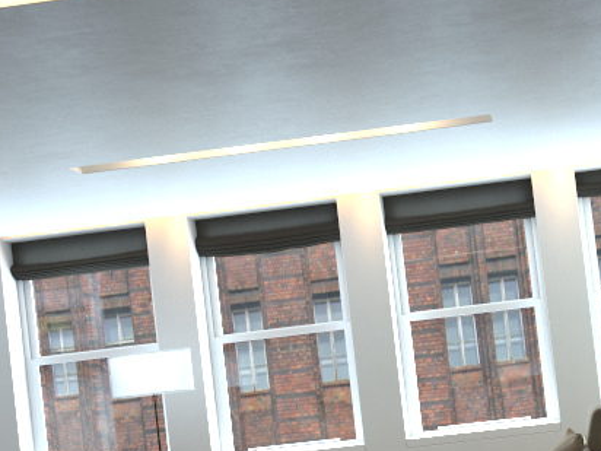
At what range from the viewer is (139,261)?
12.8 metres

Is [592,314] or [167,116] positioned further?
[592,314]

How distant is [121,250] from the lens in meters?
12.9

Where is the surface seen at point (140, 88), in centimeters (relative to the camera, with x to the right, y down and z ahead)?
(-85, -74, 732)

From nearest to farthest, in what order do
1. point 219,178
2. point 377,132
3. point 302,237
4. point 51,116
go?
point 51,116, point 377,132, point 219,178, point 302,237

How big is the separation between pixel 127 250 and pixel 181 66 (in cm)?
618

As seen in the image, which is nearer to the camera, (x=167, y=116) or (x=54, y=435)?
(x=167, y=116)

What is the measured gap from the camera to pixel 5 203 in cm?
1075

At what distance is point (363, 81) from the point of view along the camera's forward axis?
7605mm

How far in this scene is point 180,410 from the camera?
12373 mm

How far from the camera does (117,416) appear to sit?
12.8 m

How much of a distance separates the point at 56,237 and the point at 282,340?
7.98ft

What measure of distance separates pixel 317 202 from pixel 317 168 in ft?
6.33

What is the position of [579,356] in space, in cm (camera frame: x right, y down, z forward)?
(256, 120, 1168)

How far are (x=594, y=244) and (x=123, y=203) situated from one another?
436 centimetres

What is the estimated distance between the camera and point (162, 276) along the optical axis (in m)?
12.5

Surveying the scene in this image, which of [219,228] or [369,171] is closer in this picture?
[369,171]

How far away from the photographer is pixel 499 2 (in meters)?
6.22

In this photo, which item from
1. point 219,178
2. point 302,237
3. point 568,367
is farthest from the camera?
point 302,237

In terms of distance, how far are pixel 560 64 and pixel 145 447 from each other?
6.71m

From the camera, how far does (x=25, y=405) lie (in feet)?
42.3

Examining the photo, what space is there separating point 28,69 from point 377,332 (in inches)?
236

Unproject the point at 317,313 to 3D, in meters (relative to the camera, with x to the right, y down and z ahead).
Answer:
(0.16, 0.85, 12.59)
